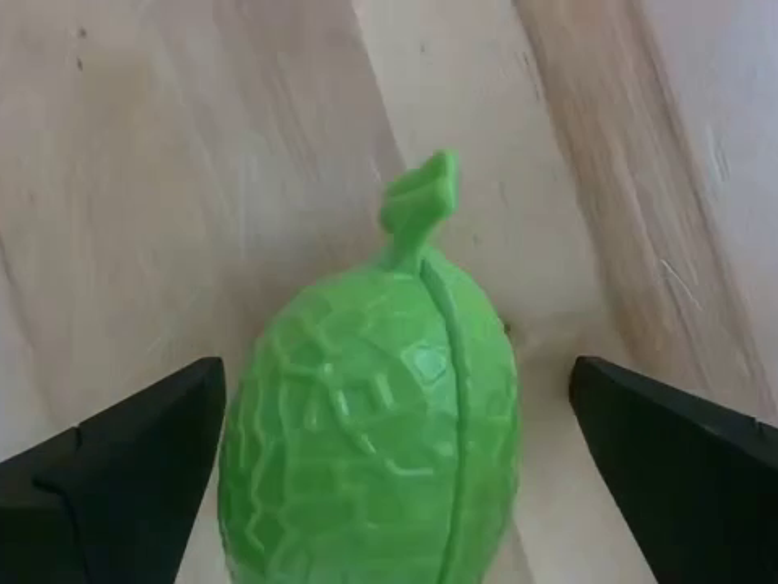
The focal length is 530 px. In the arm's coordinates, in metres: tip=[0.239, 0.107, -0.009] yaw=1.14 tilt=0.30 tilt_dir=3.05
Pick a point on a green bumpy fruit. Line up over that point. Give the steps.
Green bumpy fruit: pixel (371, 430)
Spot straight below the gripper: (416, 380)
Offset right in the image ≈ -0.007 m
Offset up in the image ≈ 0.000 m
Image right, in the arm's axes = (cos(yaw), sin(yaw)) = (cos(1.14), sin(1.14)) = (0.418, 0.909)
Image up, in the arm's axes = (-sin(yaw), cos(yaw)) = (-0.909, 0.418)
Move = offset right × image right + offset up × image up = -0.007 × (0.418, 0.909) + 0.000 × (-0.909, 0.418) = (-0.003, -0.006) m
Target = tip + move = (0.239, 0.107) + (-0.003, -0.006) = (0.236, 0.101) m
Distance to move = √((-0.003)² + (-0.006)²) = 0.007 m
Lined up before moving (within 0.02 m)? 0.007 < 0.02, so yes
